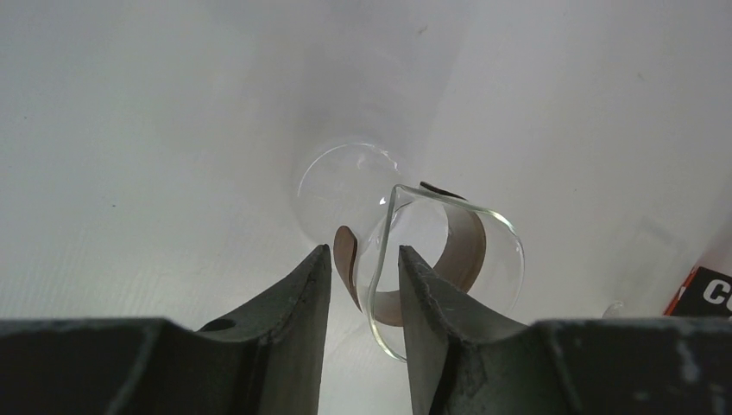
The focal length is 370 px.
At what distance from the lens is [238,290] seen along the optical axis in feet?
0.851

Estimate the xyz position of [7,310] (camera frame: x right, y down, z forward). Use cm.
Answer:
(-21.1, 6.0, 21.5)

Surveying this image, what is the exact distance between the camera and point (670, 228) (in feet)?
1.348

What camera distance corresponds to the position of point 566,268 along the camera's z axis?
37.1cm

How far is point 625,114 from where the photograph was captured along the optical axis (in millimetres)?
336

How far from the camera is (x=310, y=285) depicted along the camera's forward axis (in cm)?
9.9

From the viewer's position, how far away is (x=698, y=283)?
45.0cm

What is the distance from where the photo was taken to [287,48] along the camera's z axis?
0.225m

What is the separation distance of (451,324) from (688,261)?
1.724 ft

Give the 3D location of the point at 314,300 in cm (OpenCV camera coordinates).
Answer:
(-1.4, 2.4, 9.7)

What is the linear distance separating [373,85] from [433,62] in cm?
4.8

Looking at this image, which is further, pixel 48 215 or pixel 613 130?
pixel 613 130

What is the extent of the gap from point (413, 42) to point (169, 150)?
0.559ft

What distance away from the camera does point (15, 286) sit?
213mm

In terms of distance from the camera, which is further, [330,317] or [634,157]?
[634,157]

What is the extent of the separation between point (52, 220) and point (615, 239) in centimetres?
47.2

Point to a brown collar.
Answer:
[462,251]

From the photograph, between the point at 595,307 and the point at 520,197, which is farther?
the point at 595,307
